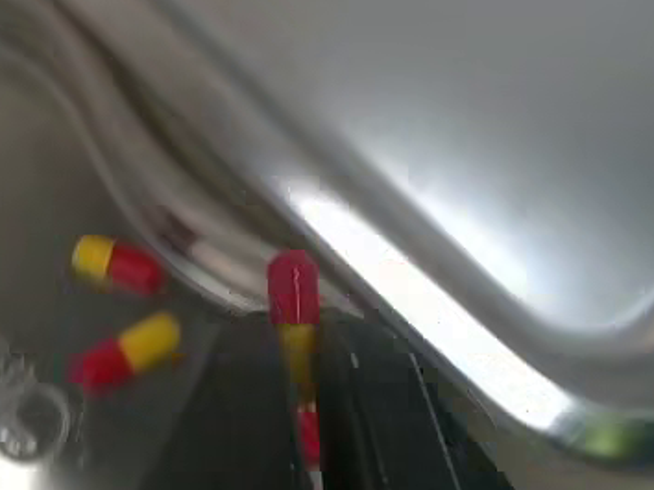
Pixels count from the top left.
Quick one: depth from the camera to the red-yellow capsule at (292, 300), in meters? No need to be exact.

roughly 0.10 m

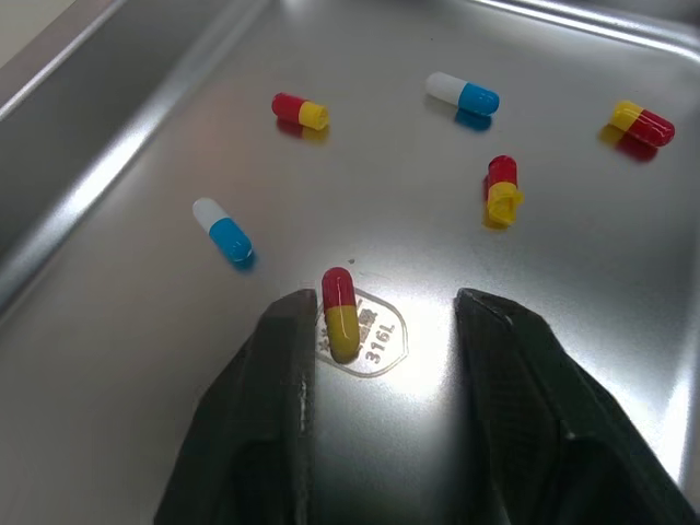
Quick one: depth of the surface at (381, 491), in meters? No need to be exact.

roughly 0.09 m

